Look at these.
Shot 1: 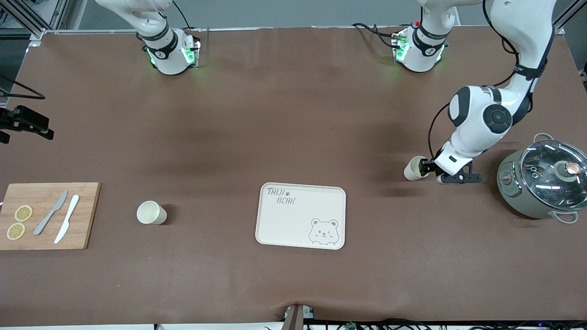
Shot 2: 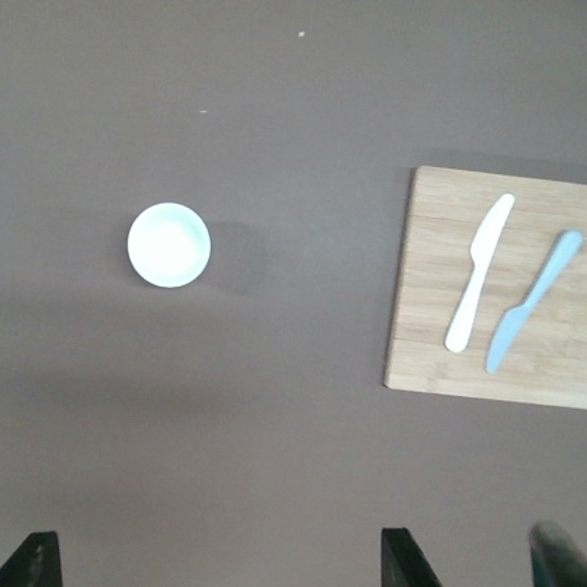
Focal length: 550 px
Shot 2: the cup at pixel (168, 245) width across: 8.1 cm.
